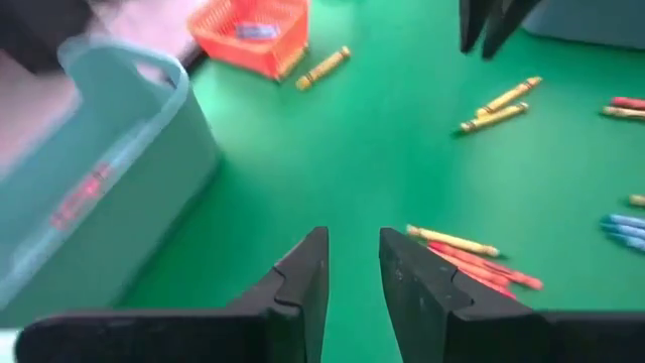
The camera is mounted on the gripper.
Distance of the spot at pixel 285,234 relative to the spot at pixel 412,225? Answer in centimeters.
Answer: Best guess: 13 centimeters.
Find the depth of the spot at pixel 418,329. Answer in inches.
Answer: The spot at pixel 418,329 sits about 3 inches away.
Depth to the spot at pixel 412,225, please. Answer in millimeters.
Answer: It's roughly 321 millimeters from the lens.
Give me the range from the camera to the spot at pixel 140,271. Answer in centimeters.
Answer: Depth: 33 centimeters.
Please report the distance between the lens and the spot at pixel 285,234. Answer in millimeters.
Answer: 337 millimeters or so.
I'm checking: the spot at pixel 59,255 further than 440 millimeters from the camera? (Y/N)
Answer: N
